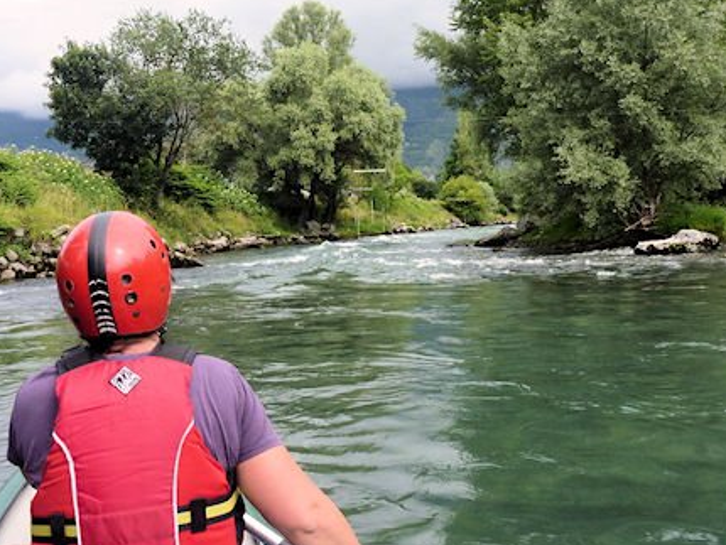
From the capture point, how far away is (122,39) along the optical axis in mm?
28159

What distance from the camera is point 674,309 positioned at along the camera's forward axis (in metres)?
9.27

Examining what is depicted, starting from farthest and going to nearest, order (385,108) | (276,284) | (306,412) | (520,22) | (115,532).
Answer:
(385,108), (520,22), (276,284), (306,412), (115,532)

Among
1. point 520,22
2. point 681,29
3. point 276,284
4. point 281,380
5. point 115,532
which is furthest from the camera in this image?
point 520,22

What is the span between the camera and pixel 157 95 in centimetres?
2702

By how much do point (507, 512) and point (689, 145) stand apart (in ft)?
52.9

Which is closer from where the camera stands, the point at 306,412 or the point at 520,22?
the point at 306,412

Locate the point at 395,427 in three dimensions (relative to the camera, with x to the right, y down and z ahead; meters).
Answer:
(0.23, 1.09, 5.09)

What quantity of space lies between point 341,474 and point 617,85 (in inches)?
630

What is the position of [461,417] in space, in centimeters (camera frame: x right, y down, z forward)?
(71, 105, 525)

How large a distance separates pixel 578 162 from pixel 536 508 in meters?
14.9

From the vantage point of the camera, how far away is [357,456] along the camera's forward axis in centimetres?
453

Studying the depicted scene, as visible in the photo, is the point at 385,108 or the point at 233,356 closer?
the point at 233,356

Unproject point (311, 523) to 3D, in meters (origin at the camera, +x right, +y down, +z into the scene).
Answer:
(-0.12, 0.60, 1.71)

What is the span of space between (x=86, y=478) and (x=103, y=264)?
51 centimetres

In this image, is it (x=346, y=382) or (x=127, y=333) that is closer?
(x=127, y=333)

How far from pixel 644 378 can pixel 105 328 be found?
5265 millimetres

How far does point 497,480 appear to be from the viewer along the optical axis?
13.5ft

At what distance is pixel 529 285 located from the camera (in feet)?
41.0

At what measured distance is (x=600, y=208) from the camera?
18.5m

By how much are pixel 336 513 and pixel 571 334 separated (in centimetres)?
666

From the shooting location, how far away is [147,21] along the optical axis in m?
28.9

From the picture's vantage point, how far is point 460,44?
81.0 feet
